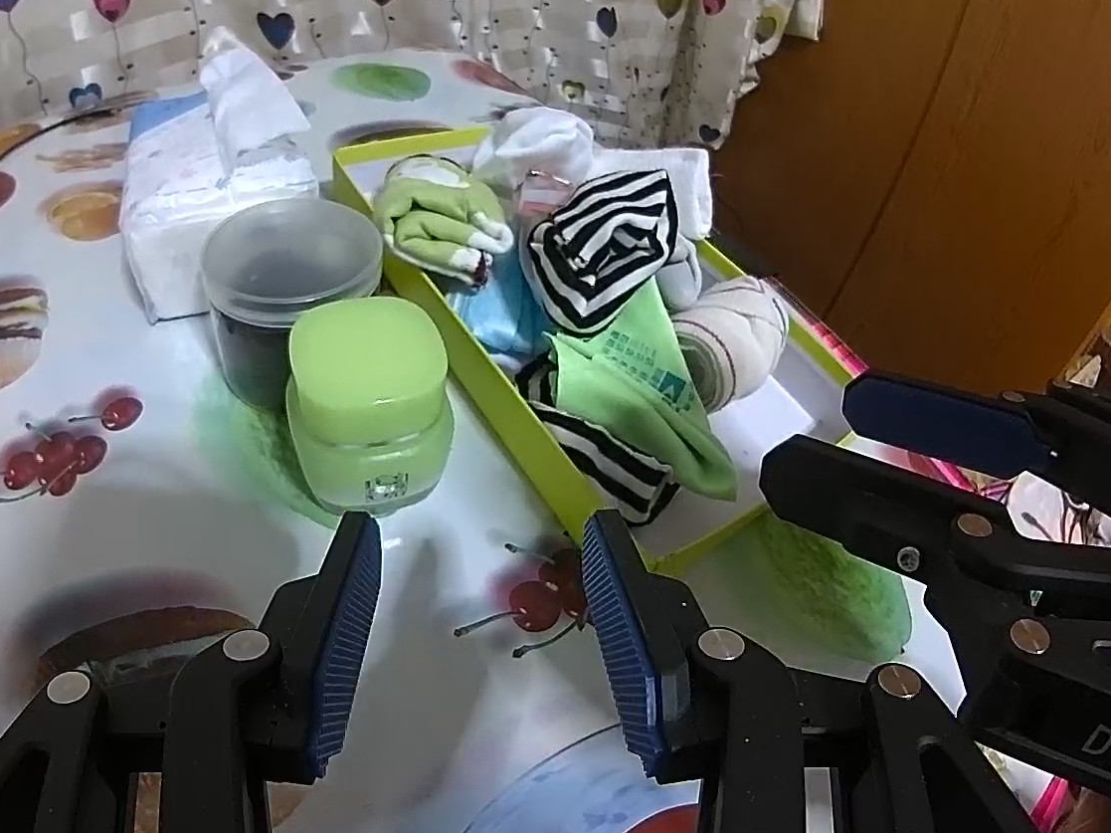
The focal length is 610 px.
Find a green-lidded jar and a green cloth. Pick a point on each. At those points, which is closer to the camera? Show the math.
Green-lidded jar: at (366, 395), depth ≈ 17.2 cm
Green cloth: at (626, 377), depth ≈ 21.4 cm
Compare the depths: 17.2 < 21.4
Closer: green-lidded jar
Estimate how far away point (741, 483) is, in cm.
23.7
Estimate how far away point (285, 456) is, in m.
0.225
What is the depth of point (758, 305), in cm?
24.5
